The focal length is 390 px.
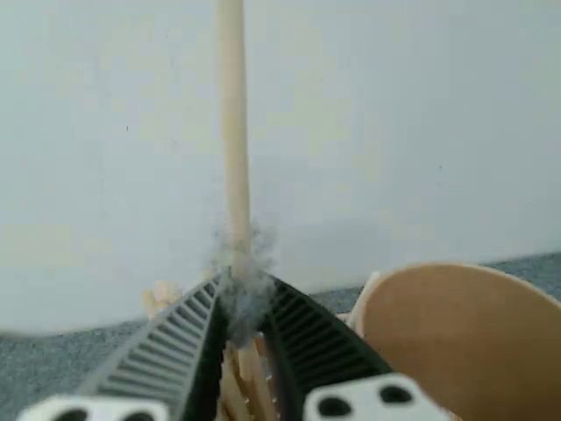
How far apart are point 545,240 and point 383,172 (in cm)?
22.9

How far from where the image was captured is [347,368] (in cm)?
8.4

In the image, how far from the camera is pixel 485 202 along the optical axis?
1.275 feet

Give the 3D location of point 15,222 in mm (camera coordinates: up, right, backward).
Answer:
(-7, -205, -307)

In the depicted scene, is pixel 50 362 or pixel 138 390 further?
pixel 50 362

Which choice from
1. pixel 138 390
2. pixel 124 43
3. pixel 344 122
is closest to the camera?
pixel 138 390

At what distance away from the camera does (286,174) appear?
12.95 inches

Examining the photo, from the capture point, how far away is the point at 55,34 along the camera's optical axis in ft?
0.785

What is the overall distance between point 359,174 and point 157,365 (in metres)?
0.283

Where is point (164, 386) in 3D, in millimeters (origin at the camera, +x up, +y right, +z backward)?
(-34, -23, -78)

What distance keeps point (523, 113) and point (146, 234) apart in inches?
13.22

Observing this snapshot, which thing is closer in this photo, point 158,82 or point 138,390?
point 138,390

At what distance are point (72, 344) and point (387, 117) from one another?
31.0 cm

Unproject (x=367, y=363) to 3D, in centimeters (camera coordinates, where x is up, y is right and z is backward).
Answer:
(-3.2, 1.8, -8.3)

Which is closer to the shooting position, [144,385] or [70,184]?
[144,385]

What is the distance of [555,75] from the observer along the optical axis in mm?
322

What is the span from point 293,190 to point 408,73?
12.7 cm

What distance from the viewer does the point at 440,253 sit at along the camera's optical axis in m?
0.417

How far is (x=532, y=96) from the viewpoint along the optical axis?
329 millimetres

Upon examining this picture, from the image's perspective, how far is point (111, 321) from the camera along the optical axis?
37.1cm

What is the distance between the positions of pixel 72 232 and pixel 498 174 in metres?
0.379

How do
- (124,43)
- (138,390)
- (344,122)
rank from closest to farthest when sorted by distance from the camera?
(138,390) → (124,43) → (344,122)

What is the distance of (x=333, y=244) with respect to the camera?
1.256ft
